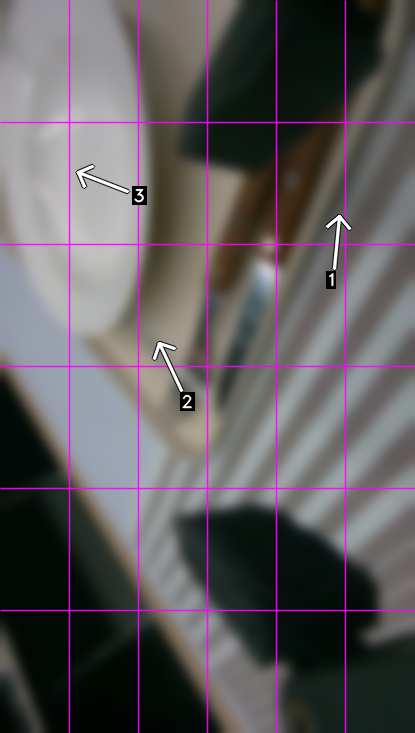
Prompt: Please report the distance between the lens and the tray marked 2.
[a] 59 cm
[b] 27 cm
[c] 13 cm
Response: b

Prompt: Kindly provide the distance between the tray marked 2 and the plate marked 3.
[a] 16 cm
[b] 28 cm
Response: a

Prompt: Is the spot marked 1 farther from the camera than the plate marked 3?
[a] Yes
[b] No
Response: b

